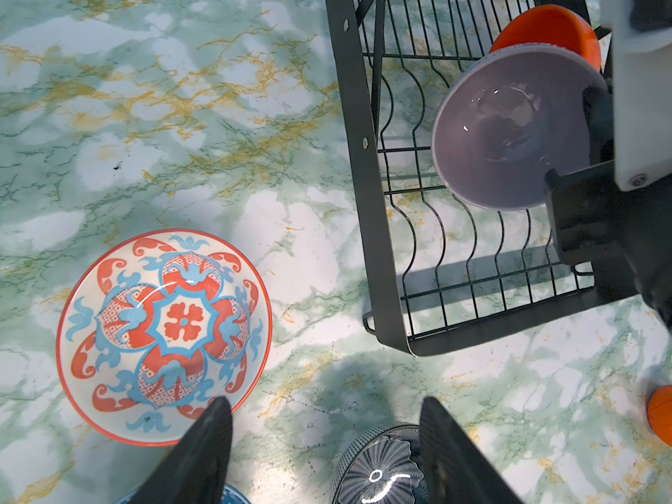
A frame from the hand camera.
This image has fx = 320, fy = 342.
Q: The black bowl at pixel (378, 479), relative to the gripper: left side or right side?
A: right
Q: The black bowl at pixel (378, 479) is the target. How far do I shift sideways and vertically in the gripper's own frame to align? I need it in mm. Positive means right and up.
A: [50, -206]
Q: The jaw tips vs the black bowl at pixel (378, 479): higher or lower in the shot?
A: higher
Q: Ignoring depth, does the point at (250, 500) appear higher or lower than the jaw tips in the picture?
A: lower
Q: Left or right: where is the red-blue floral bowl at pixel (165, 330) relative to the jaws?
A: left
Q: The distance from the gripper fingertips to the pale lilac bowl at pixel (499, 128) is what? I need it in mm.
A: 262
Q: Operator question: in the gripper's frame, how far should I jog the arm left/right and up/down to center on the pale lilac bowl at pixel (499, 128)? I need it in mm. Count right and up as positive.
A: [150, 41]
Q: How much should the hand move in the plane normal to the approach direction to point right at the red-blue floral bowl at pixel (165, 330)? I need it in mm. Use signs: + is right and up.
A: [-117, -83]
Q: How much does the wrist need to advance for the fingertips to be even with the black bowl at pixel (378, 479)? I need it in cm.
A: 9
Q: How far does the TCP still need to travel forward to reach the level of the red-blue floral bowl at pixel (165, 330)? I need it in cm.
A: 12
